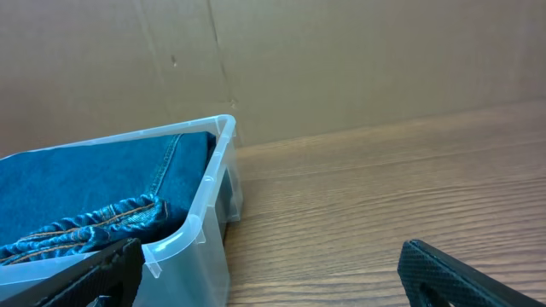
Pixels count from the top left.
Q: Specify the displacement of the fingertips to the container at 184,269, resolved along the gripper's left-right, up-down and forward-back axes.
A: 6.5 centimeters left, 9.5 centimeters down and 8.0 centimeters forward to get there.
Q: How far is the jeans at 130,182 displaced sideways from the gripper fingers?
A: From here, 16.3 centimeters left.
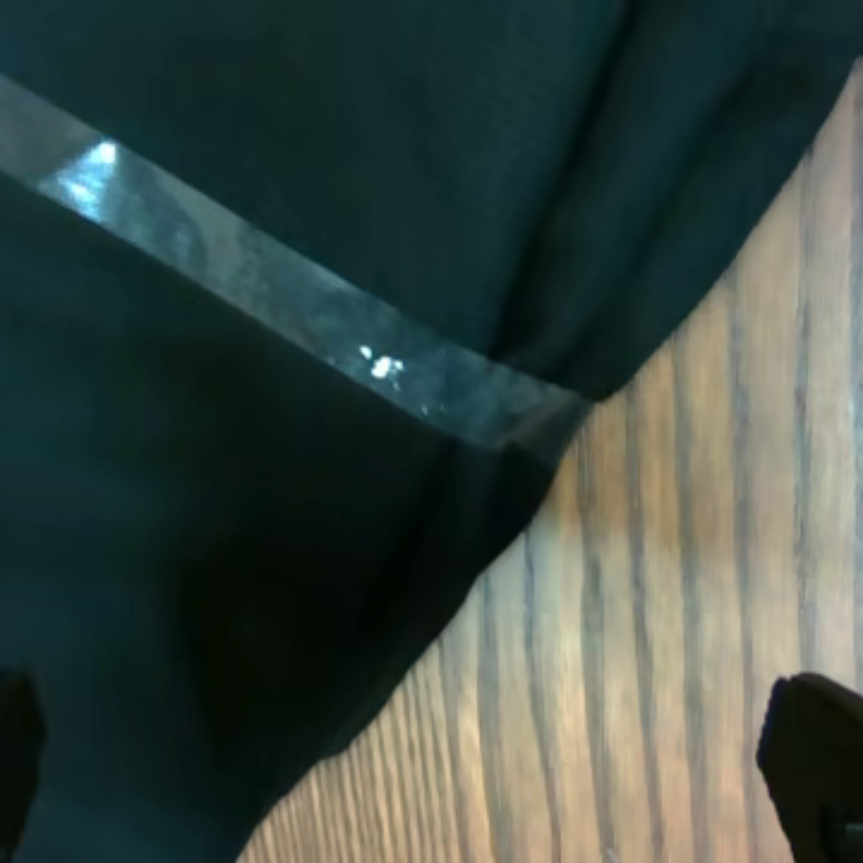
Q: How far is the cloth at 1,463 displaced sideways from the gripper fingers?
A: From here, 8.4 centimeters left.
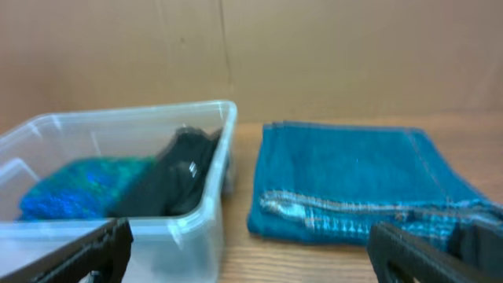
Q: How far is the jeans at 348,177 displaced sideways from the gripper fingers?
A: From here, 14.5 centimeters right.
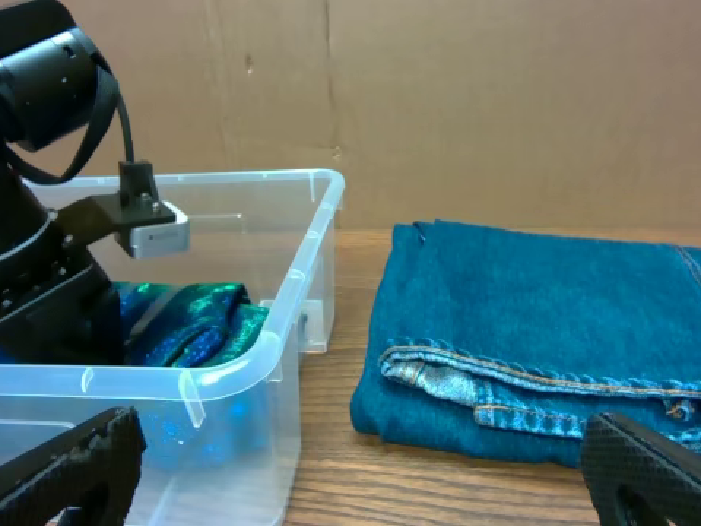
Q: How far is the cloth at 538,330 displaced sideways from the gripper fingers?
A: From here, 12.6 centimeters right.
